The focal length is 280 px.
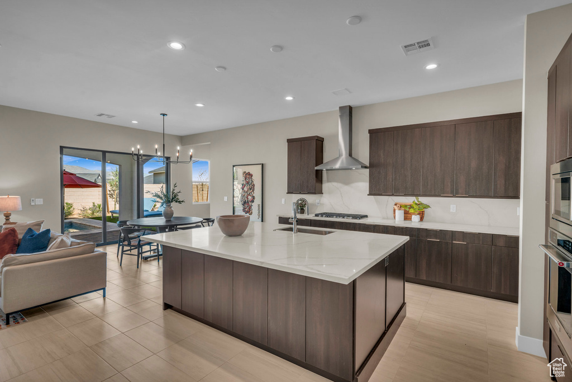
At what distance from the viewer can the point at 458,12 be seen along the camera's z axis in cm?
225

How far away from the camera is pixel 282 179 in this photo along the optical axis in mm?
5867

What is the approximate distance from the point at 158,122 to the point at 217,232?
13.6 feet

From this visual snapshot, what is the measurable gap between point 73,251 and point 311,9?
11.5 ft

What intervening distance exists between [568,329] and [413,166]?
292 centimetres

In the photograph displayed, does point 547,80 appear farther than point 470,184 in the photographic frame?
No

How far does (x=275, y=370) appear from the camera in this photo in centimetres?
206

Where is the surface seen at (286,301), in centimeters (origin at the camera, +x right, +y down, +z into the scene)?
(1, 83, 212)

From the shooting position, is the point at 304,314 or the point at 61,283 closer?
the point at 304,314

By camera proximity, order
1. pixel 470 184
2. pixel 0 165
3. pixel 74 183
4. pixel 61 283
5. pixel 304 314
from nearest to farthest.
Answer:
pixel 304 314
pixel 61 283
pixel 470 184
pixel 0 165
pixel 74 183

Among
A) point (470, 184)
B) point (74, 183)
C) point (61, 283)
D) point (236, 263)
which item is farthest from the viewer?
point (74, 183)

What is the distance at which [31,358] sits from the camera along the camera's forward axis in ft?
7.27

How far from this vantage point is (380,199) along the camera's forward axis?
4.71 m

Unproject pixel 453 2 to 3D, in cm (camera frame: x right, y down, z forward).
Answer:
(128, -143, 213)

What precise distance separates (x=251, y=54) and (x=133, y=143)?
501 cm

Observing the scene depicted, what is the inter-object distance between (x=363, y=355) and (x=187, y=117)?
5.25 metres

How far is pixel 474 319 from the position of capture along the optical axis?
2936mm

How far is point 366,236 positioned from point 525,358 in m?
1.53

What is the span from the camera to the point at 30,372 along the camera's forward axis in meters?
2.05

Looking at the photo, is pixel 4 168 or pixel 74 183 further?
pixel 74 183

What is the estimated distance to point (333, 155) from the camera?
17.0 feet

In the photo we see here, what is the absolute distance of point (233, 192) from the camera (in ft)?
21.8

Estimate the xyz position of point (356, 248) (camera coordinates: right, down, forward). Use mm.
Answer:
(570, 468, 2277)
